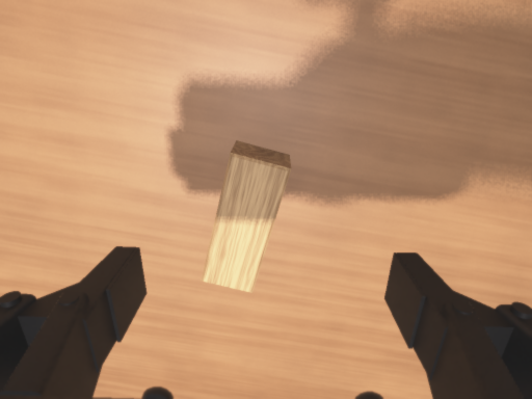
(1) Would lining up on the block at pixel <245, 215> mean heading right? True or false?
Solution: false
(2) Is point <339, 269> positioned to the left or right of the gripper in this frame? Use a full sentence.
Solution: For alignment with point <339, 269>, the direction of travel is right.
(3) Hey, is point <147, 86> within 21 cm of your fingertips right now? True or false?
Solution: true
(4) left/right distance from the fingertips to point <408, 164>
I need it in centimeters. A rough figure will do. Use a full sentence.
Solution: The lateral move that lines the hand up with point <408, 164> is 8 cm right.
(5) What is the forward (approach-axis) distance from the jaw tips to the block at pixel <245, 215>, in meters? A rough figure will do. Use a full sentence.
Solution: The axial distance from the jaws to the block at pixel <245, 215> is 0.06 m.
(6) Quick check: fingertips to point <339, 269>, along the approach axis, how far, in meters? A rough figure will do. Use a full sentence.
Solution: The forward distance from the fingertips along the approach axis to point <339, 269> is 0.09 m.
